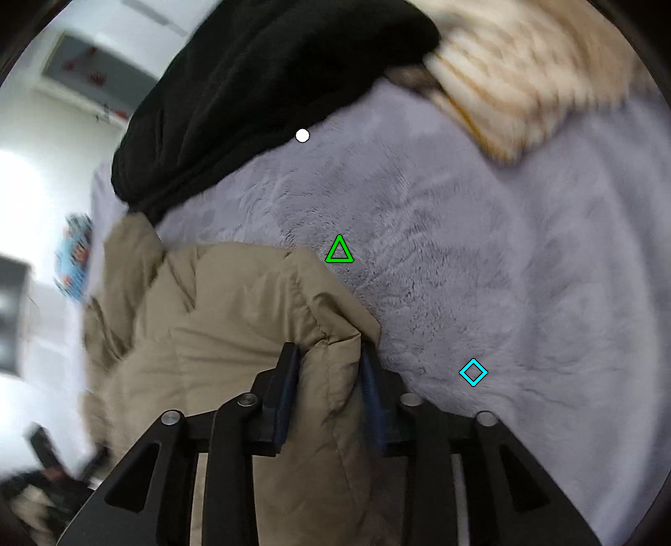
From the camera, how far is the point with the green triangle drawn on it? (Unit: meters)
0.148

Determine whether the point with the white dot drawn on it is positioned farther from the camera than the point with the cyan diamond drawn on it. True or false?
true

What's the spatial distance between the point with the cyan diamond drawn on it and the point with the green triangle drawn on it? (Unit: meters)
0.096

